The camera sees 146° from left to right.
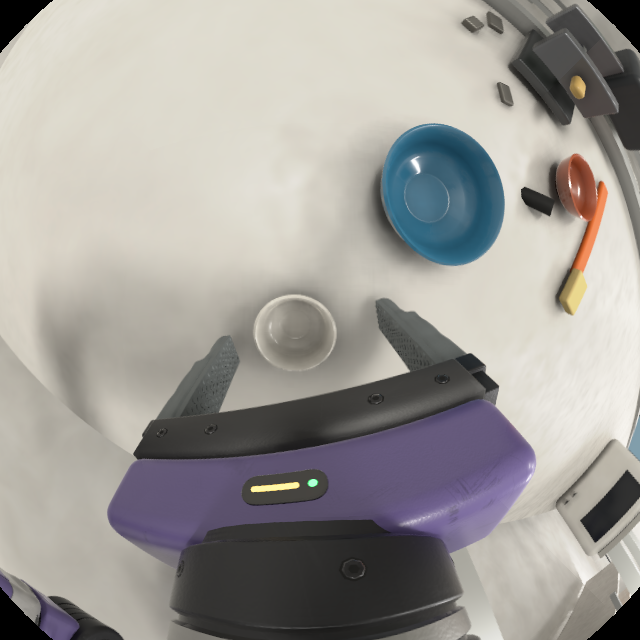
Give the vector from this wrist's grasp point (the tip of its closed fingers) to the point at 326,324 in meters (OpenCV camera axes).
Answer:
(0.017, -0.005, 0.021)

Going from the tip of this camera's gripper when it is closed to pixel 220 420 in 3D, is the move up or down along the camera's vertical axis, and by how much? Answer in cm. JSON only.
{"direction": "down", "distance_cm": 2.3}

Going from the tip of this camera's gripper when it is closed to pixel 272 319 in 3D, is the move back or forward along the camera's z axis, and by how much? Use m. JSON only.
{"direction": "forward", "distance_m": 0.026}

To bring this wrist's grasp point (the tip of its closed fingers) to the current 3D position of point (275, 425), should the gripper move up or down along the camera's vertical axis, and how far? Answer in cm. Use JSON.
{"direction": "down", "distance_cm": 2.0}

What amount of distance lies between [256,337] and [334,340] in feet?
0.203

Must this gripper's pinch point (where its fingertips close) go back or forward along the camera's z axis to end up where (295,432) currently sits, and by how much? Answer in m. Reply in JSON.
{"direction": "back", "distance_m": 0.124}

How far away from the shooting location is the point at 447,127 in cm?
12.9

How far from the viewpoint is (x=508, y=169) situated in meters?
0.181

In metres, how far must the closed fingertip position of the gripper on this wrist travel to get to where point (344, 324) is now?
0.055

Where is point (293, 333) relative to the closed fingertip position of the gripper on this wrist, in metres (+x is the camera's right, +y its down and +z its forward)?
(-0.012, 0.003, 0.036)

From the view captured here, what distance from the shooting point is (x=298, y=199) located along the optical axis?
0.618 ft

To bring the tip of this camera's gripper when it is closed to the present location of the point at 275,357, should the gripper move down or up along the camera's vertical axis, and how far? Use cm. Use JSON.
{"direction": "down", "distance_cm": 2.2}

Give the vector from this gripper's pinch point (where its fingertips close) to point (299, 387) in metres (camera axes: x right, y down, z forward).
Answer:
(-0.009, 0.060, 0.064)

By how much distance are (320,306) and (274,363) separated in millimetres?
61

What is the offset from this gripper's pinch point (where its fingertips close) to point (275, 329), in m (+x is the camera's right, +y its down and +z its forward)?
(-0.027, -0.001, 0.030)

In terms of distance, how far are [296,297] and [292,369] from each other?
0.062 meters

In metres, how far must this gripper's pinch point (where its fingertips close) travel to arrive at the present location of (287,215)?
0.096

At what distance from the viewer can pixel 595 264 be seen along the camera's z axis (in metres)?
0.223

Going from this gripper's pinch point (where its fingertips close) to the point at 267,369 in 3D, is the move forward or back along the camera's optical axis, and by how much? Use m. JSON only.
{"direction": "forward", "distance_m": 0.054}

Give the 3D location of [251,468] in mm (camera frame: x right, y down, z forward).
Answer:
(-16, 35, 50)
